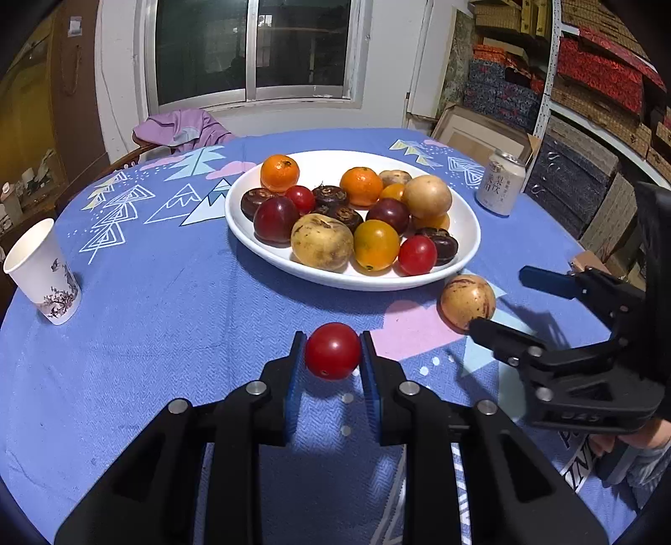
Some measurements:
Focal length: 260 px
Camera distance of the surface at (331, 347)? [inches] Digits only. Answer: 4.2
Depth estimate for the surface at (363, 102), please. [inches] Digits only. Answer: 46.0
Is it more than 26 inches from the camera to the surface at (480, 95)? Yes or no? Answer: Yes
